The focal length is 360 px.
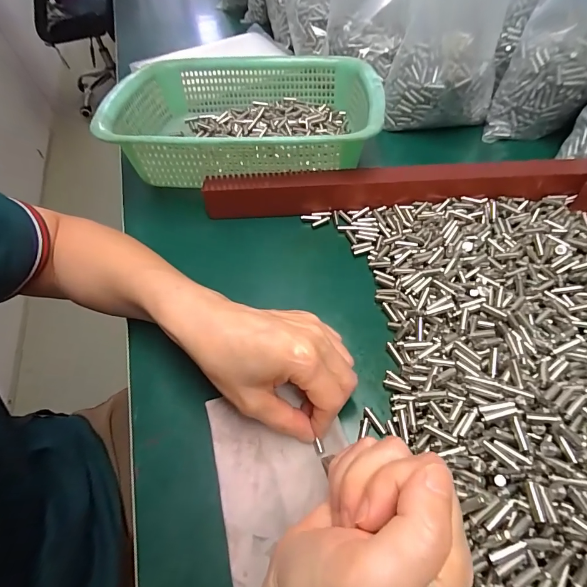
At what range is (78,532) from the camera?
342mm

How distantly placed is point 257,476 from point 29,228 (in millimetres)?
254

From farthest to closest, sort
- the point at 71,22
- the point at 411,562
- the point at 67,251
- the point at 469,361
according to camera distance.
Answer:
1. the point at 71,22
2. the point at 67,251
3. the point at 469,361
4. the point at 411,562

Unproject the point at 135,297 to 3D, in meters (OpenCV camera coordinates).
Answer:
(-0.110, 0.002, 0.257)

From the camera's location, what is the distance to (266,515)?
0.726 feet

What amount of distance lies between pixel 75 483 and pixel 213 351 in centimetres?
26.8

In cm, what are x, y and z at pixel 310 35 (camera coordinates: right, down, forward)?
(2.8, -41.1, 56.2)

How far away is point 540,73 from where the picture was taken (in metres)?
0.382

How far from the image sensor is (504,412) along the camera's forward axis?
21.3 cm

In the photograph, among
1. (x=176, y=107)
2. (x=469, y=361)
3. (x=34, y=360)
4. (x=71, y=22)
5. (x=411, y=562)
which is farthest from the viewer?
(x=71, y=22)

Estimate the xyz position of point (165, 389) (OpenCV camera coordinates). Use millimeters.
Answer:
(-96, 72, 277)

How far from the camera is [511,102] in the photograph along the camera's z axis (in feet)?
1.388

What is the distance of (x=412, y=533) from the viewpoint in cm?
11.7

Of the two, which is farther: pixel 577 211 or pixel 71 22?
pixel 71 22

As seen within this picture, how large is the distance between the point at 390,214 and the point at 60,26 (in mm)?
2357

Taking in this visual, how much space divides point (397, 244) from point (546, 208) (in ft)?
0.533

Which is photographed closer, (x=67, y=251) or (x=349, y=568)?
(x=349, y=568)

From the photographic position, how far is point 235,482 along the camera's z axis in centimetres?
23.4

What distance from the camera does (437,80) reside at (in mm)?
407

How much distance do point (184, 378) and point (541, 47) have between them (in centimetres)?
50.9

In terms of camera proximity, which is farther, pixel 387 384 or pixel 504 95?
pixel 504 95

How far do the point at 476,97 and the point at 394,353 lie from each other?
35.8 centimetres

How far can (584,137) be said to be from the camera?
363 mm
